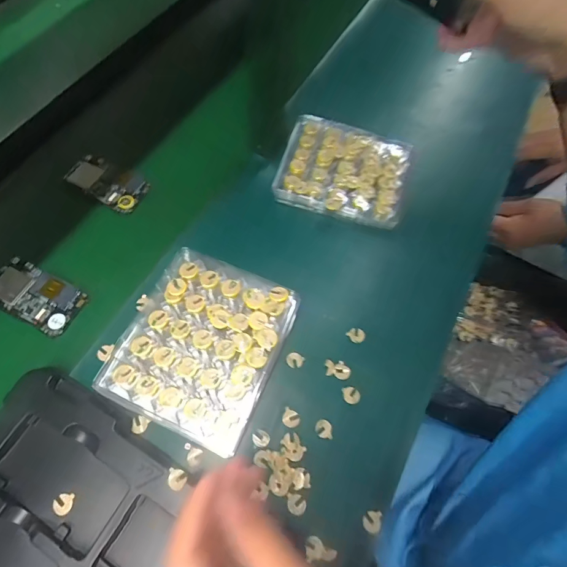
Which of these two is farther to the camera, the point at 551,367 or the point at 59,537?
the point at 551,367

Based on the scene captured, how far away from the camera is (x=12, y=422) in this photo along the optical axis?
344mm

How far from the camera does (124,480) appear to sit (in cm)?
33.1

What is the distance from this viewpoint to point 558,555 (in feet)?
0.728

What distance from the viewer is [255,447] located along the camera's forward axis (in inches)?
14.56

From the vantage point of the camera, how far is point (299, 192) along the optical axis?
50.0 cm

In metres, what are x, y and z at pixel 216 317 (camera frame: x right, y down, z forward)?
(-0.070, 0.035, 0.367)

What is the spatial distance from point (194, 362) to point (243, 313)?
0.070 meters

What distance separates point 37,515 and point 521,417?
0.456 metres

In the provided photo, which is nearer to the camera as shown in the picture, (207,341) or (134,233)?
(207,341)

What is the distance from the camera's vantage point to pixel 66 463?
33.9cm

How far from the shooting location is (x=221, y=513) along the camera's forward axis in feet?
0.669

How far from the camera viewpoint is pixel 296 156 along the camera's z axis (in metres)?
0.520

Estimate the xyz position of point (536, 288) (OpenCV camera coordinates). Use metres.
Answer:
(0.445, 0.012, 0.693)

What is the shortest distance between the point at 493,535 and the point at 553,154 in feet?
2.468

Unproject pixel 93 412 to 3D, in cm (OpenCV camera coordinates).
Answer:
(-19.6, 13.3, 35.7)

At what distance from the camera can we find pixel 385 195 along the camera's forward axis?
0.507 meters

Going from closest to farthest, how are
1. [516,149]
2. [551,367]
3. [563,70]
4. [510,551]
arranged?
[510,551]
[563,70]
[551,367]
[516,149]

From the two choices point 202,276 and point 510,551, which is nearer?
point 510,551

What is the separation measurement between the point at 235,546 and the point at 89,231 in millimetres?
459

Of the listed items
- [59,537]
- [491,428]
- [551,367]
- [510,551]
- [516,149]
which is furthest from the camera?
[516,149]

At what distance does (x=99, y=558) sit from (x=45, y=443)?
119mm

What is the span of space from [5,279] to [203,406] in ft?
1.051
